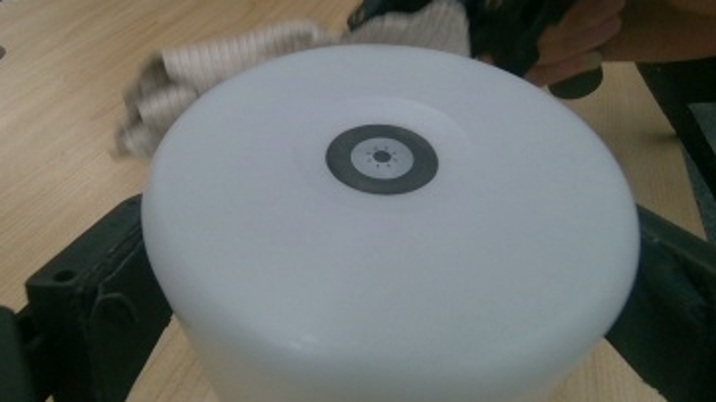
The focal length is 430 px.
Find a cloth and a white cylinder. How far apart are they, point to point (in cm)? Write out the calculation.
Cloth: at (181, 72), depth: about 12.8 cm
White cylinder: at (397, 292), depth: about 5.4 cm
Gap in the image plane: about 7.0 cm
Depth gap = 12.8 - 5.4 = 7.4 cm
Total distance = sqrt(gap in the image plane^2 + depth gap^2) = sqrt(7.0^2 + 7.4^2) = 10.2 cm
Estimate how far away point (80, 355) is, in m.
0.064
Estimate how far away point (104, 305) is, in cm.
6.6
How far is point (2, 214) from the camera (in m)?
0.227
